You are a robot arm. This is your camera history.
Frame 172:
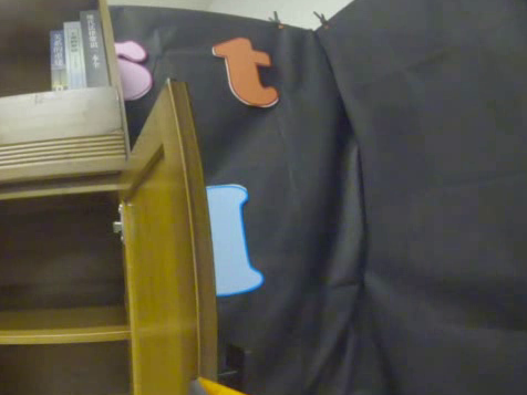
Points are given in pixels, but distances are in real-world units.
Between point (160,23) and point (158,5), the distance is 0.121 metres.
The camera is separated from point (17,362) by 0.579 metres.
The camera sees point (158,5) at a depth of 1.023 metres.
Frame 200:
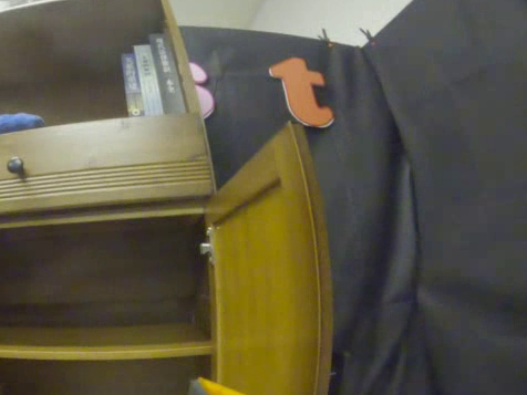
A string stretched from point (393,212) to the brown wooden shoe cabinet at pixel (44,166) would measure 0.963 metres.
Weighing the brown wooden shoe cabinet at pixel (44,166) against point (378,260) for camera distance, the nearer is the brown wooden shoe cabinet at pixel (44,166).
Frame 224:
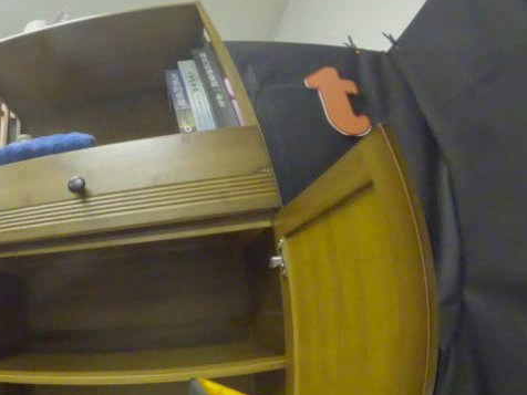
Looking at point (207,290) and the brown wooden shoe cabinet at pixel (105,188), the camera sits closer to the brown wooden shoe cabinet at pixel (105,188).
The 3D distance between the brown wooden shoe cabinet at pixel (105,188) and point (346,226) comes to 0.326 metres.
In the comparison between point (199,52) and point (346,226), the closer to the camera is point (346,226).
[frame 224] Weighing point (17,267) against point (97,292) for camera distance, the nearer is point (17,267).
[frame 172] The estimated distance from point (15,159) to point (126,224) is 0.179 metres.
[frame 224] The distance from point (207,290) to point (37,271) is 0.414 metres.
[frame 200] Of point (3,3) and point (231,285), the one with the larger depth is point (3,3).
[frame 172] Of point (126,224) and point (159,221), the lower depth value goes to point (159,221).
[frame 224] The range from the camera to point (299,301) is 0.430 metres.
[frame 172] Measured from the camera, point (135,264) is 0.351 metres away.
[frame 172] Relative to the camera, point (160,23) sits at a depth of 0.984 metres.
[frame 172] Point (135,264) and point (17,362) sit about 0.574 metres from each other.
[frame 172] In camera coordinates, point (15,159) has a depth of 0.366 metres.
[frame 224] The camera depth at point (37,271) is 0.685 metres.
